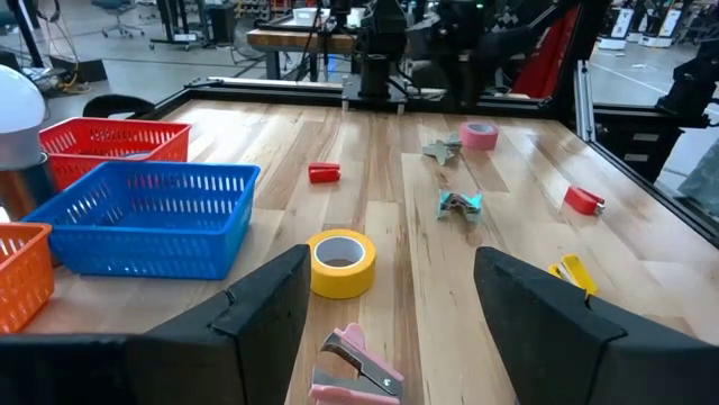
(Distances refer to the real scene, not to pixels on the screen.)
(1) Estimate the distance that separates point (225, 308) and point (67, 303). Reply in plain English.
Solution: The distance of point (225, 308) from point (67, 303) is about 29.8cm.
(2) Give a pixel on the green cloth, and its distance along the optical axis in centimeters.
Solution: I can't answer that: there isn't a green cloth in the photo.
(3) Estimate how far from the lens point (445, 95) is. Reply in plain English.
Solution: The range from the camera to point (445, 95) is 73.0cm.
(4) At which pixel can you see the blue basket, and how far away, in centimeters?
Solution: (147, 217), 37.3cm
(5) Point to a yellow tape roll, then give the depth in centimeters.
Solution: (339, 261), 32.1cm
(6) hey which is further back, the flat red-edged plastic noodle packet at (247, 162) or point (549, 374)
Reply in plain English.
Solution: I can't spot any flat red-edged plastic noodle packet.
